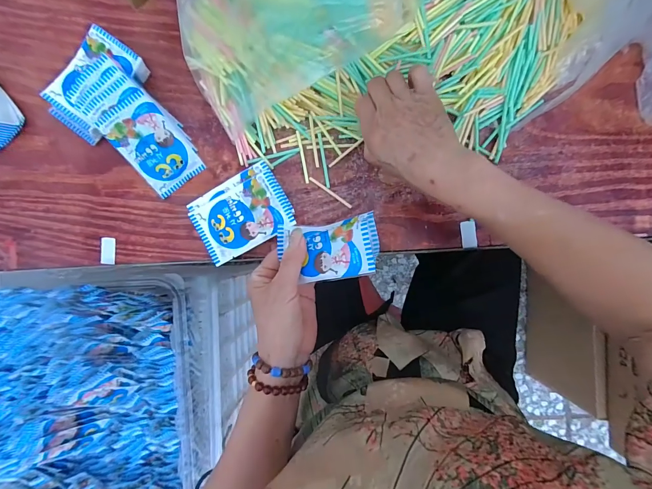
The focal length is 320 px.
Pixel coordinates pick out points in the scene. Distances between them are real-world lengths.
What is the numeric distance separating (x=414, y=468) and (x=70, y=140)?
49.9 cm

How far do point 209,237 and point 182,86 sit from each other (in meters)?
0.194

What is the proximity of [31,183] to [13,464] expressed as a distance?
0.430 metres

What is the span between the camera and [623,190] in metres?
0.382

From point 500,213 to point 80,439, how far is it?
694 mm

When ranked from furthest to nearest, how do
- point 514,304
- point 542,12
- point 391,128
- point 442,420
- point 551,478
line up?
point 514,304, point 542,12, point 391,128, point 442,420, point 551,478

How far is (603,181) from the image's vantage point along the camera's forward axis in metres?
0.382

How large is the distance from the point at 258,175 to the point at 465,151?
21.7 cm

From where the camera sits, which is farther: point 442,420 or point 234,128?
point 234,128

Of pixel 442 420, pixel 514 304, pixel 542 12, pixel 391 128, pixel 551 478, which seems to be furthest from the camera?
pixel 514 304

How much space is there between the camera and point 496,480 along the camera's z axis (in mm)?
181

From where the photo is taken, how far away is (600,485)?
0.173 metres

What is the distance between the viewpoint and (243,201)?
366 mm

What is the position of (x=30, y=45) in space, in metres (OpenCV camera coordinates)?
(-0.369, -0.248, 0.404)

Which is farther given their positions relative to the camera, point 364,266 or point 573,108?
point 573,108

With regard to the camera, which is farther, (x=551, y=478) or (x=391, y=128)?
(x=391, y=128)

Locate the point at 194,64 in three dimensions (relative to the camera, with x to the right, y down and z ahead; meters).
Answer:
(-0.148, -0.202, 0.365)

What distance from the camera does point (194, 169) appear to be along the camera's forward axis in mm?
394

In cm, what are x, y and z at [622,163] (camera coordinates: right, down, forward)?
(34.6, -9.4, 37.8)

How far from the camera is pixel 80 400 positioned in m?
0.485

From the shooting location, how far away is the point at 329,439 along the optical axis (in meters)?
0.254

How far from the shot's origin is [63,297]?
1.498 feet

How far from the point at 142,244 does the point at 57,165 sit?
0.141m
